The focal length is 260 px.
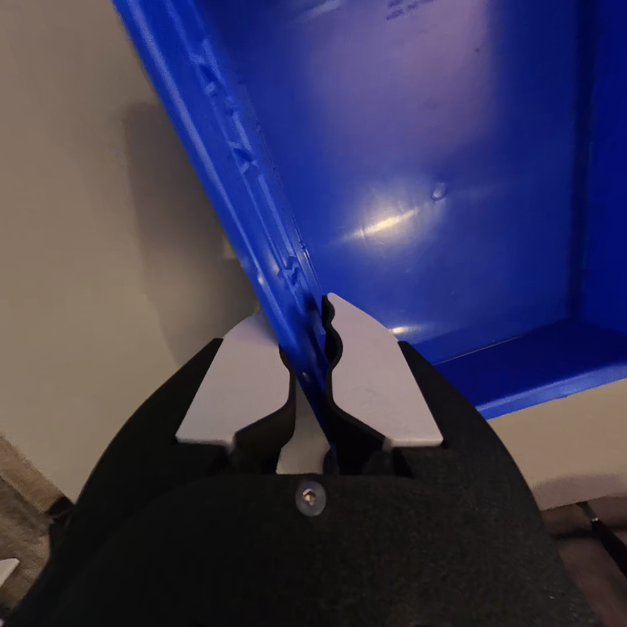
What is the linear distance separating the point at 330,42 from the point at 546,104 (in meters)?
0.130

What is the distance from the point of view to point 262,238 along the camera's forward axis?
3.83 inches

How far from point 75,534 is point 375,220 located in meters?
0.181

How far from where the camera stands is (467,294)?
0.645 feet

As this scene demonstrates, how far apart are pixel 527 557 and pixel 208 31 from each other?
0.642 ft

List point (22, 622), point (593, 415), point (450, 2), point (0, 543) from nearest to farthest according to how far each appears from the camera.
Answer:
point (22, 622)
point (450, 2)
point (593, 415)
point (0, 543)

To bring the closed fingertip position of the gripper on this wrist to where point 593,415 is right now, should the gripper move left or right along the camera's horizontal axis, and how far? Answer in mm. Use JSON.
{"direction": "right", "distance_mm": 270}

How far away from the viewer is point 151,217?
165mm

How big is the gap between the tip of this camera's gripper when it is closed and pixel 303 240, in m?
0.050

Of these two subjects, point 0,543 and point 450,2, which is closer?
point 450,2

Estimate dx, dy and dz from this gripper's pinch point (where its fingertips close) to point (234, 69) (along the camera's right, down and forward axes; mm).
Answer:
(-40, -118, -8)

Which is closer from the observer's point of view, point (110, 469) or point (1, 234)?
point (110, 469)

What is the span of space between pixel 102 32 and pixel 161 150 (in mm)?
53

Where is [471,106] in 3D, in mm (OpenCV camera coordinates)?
(91, -119, 152)

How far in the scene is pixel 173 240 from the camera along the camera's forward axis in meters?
0.172

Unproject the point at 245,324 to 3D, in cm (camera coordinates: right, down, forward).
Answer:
(-2.7, 0.4, 10.3)

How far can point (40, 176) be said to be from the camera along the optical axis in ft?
0.503

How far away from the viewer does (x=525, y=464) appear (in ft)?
0.909

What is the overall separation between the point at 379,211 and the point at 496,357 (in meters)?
0.144

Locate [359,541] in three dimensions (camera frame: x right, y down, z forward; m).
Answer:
(0.008, 0.038, 0.044)

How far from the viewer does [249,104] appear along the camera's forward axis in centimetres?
14.1

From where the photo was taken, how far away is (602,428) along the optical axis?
260 millimetres

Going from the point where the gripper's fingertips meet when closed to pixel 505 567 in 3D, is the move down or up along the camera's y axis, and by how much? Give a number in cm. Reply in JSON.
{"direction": "down", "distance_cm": 4.8}

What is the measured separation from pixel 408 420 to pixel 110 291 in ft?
0.675

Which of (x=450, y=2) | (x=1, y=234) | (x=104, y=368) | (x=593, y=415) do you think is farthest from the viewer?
(x=593, y=415)

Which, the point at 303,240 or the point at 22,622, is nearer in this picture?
the point at 22,622

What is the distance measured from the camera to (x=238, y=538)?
44mm
